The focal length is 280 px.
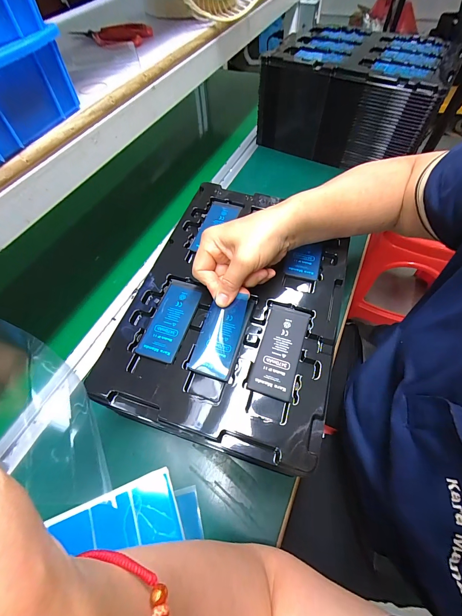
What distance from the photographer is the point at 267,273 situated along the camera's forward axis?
296 mm

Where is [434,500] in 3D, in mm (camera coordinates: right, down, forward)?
(148, 140, 200)

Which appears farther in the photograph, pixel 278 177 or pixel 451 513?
pixel 278 177

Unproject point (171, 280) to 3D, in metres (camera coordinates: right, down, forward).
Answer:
(-0.073, -0.034, 0.336)

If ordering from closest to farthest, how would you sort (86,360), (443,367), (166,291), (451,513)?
(451,513) → (443,367) → (166,291) → (86,360)

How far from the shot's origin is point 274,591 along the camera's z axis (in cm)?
21.1

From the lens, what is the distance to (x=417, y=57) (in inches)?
19.80

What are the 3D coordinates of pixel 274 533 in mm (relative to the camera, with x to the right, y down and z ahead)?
(44, 231, 281)

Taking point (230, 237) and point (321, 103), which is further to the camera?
point (321, 103)

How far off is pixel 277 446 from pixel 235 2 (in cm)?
64.8

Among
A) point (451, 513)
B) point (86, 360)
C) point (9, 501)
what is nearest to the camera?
point (9, 501)

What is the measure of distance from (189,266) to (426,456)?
0.989 ft

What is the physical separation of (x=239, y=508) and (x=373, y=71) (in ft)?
2.28

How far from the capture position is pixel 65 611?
0.287ft

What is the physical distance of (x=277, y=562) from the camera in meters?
0.24

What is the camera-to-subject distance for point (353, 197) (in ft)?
1.02

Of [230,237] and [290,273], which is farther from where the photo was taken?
[290,273]

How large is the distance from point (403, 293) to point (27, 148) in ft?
4.63

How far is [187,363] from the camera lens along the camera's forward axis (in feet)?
0.92

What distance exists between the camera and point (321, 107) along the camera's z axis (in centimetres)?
60.1

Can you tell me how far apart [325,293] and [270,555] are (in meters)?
0.26

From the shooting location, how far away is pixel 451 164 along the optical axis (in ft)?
0.88

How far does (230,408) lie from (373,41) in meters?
0.73
